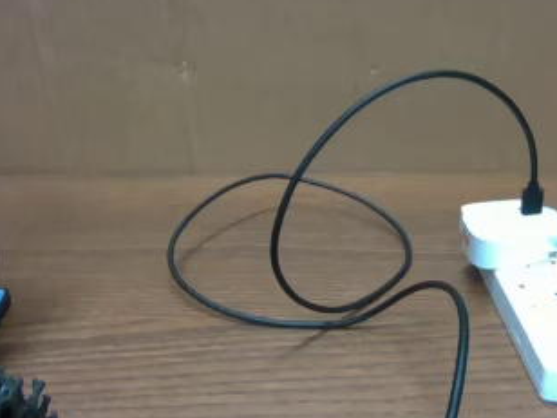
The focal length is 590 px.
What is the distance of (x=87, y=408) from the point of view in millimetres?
354

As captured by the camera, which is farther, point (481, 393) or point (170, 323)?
point (170, 323)

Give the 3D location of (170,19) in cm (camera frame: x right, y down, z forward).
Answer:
(-10.3, -18.6, 58.3)

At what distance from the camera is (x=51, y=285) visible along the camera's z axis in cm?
47.4

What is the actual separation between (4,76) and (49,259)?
0.24 m

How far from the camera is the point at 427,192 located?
22.49 inches

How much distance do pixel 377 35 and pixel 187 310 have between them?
1.043 ft

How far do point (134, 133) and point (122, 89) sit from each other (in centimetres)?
4.8

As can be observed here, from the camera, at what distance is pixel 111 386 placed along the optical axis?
369 mm

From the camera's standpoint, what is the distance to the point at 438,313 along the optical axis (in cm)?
40.3

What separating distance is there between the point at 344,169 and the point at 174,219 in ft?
0.62

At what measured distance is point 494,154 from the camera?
0.60m

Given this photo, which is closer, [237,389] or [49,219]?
[237,389]

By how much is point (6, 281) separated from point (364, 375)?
0.30 m

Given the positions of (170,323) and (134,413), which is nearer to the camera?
(134,413)

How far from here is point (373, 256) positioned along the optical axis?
0.48 m

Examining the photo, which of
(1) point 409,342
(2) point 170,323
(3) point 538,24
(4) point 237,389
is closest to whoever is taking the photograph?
(4) point 237,389

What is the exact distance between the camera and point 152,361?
38.6 cm

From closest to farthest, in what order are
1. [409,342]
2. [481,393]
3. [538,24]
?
[481,393], [409,342], [538,24]

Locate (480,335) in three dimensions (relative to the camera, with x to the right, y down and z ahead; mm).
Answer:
(134, 84, 378)

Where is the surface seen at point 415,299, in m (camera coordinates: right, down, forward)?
(0.100, 0.066, 0.421)

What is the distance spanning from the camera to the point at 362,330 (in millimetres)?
395

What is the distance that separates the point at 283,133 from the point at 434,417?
1.202 ft
